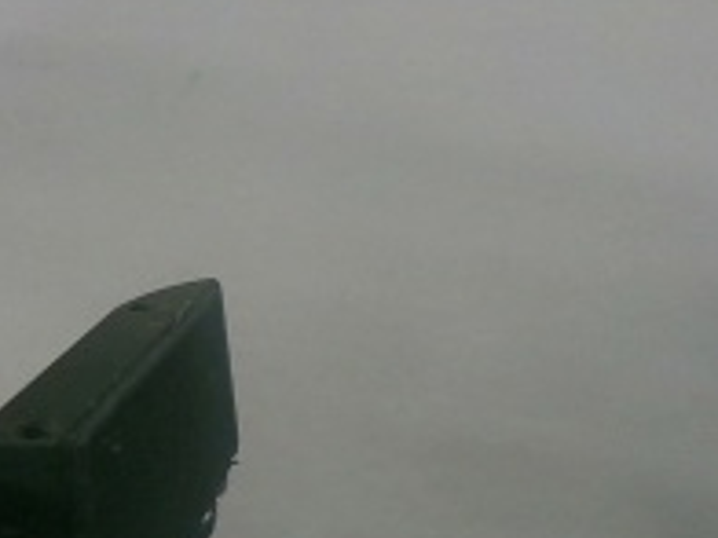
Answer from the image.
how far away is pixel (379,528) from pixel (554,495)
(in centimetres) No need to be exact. 3 centimetres
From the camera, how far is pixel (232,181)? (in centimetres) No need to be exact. 18 centimetres
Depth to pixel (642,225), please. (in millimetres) 160 millimetres
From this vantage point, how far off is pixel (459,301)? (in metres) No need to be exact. 0.16 metres
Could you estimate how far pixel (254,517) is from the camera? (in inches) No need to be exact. 6 inches
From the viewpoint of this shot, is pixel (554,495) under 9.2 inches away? yes
